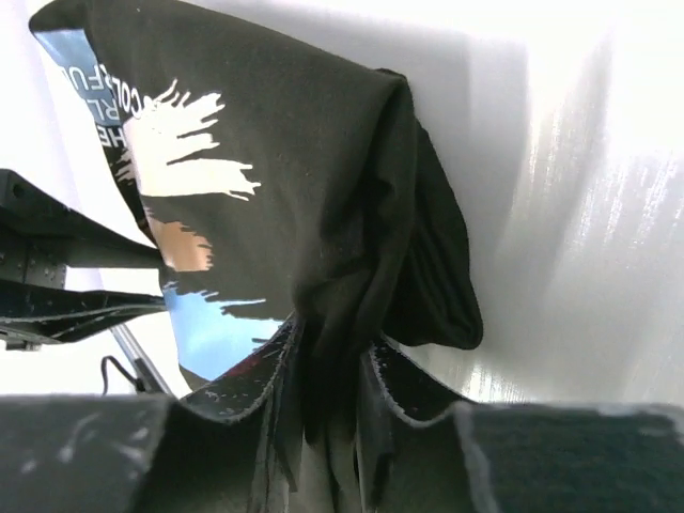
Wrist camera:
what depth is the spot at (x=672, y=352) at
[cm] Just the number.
8.1
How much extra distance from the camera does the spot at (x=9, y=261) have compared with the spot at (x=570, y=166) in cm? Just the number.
13.9
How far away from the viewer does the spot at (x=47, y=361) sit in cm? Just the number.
73.0
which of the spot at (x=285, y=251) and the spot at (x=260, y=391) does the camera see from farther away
spot at (x=285, y=251)
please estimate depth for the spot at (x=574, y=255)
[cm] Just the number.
9.0
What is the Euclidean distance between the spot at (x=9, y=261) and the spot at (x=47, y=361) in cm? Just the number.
63.4
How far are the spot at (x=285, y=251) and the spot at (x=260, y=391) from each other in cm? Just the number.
6.4
